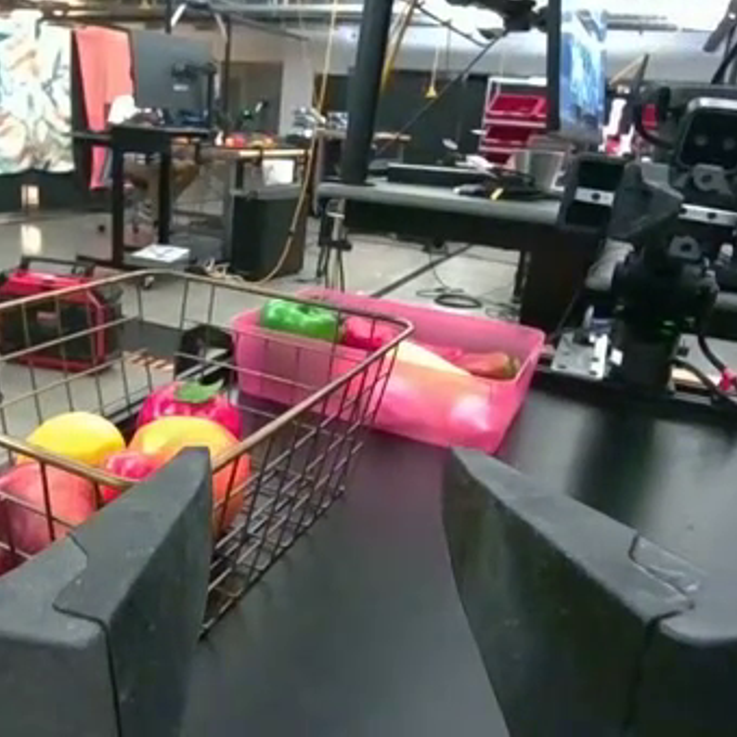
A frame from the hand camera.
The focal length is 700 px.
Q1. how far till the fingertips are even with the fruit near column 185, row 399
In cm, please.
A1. About 33.0 cm

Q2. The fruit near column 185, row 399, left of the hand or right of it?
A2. Left

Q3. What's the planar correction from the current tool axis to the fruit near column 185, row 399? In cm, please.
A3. Left: 6.5 cm, then down: 13.2 cm

